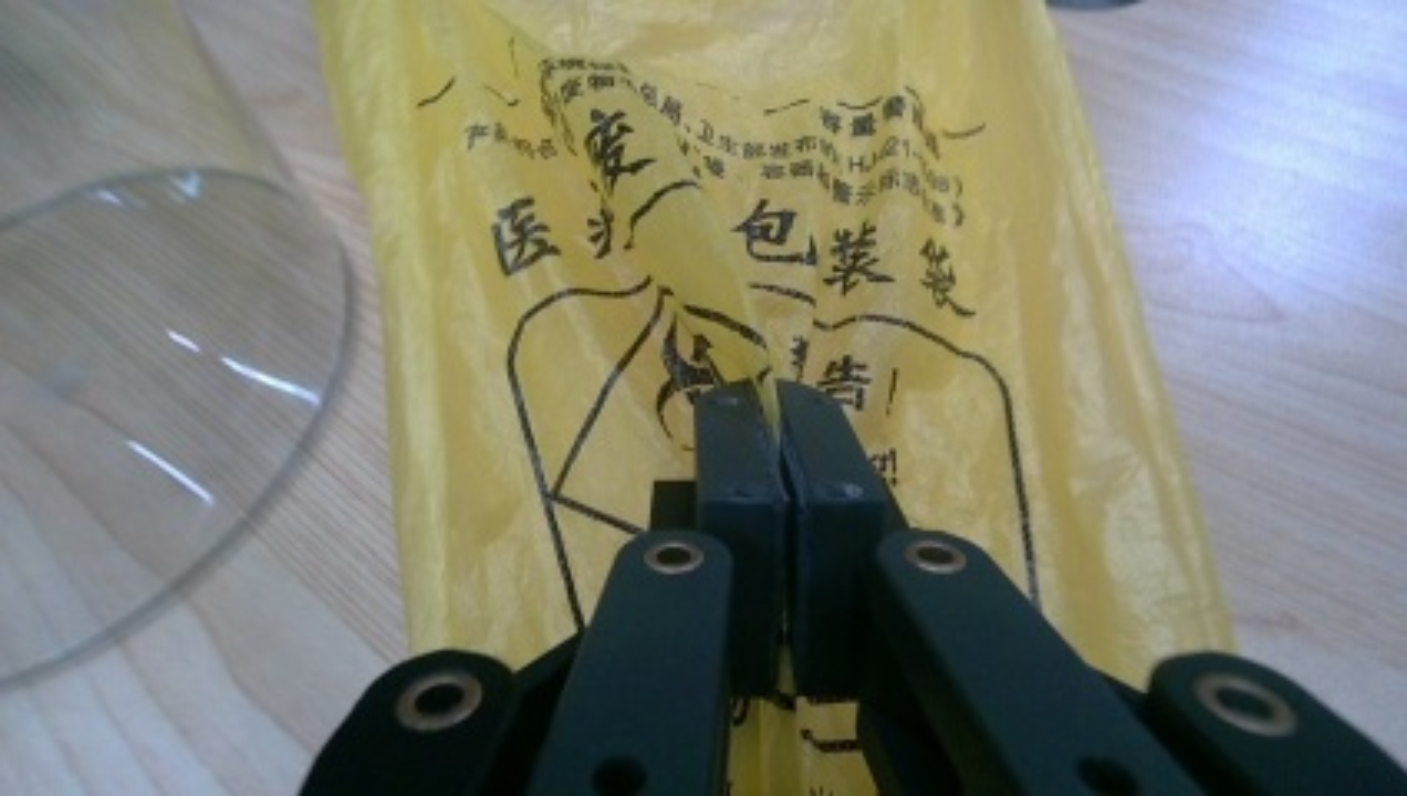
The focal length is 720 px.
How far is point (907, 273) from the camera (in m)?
0.152
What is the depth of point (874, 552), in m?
0.073
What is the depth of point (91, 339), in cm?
17.6
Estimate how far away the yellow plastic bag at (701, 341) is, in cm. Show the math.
True size ≈ 15.5 cm
Endpoints: (389, 341), (1143, 341)
Size in the image = 1143 - 389 = 754 px
Distance = focal length * true size / size in the image = 720 * 15.5 / 754 = 14.8 cm
